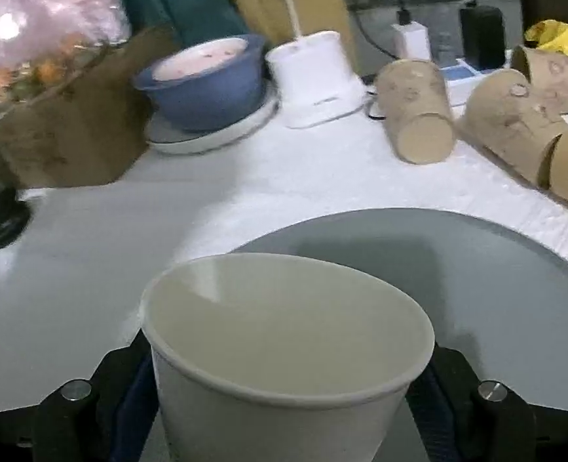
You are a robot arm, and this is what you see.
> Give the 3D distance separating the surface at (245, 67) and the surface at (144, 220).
0.196m
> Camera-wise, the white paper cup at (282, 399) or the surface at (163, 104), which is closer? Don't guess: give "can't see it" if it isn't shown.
The white paper cup at (282, 399)
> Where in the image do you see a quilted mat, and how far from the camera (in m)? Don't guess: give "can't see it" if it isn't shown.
can't see it
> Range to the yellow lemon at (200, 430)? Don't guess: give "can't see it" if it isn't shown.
can't see it
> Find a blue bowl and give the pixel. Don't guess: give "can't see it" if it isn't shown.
(204, 84)
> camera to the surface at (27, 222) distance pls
0.438m
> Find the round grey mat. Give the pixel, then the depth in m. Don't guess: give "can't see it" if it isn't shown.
(551, 300), 0.194m
